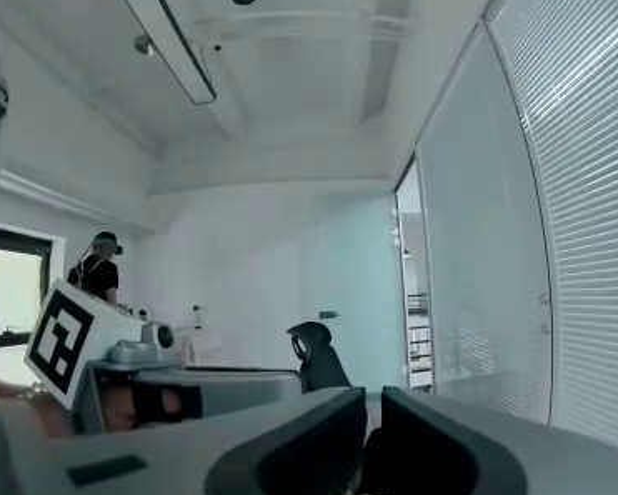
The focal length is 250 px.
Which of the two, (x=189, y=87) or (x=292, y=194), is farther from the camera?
(x=292, y=194)

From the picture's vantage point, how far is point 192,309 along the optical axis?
2.798 meters

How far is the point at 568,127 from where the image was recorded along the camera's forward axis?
1.384ft

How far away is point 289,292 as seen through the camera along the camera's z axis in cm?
268.3

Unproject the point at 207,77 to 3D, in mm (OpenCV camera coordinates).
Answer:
(-852, -1305, 1811)

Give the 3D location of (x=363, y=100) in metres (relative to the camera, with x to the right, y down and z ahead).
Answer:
(0.586, -1.806, 2.813)

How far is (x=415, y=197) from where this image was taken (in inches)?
101.18

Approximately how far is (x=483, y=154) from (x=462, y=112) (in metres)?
0.336

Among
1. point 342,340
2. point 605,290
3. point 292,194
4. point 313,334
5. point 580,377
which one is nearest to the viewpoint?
point 605,290

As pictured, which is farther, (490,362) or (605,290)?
(490,362)

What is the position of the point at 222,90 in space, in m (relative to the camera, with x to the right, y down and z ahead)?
(-0.981, -1.632, 2.512)

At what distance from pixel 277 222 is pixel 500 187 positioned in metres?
2.357

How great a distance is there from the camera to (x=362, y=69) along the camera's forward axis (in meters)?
2.256

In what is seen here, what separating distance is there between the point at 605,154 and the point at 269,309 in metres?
2.761

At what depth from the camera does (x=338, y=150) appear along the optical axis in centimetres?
299.3

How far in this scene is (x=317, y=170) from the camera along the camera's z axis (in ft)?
9.720

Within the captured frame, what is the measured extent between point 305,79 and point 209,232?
2003 mm

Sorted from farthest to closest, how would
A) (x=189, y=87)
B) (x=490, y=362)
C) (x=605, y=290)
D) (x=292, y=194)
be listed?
(x=292, y=194) → (x=189, y=87) → (x=490, y=362) → (x=605, y=290)

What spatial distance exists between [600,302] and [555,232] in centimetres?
25.5

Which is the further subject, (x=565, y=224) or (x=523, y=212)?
(x=523, y=212)

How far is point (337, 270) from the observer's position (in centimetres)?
265.6

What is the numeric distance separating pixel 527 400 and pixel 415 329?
199.2cm

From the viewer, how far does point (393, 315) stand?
246.6 cm
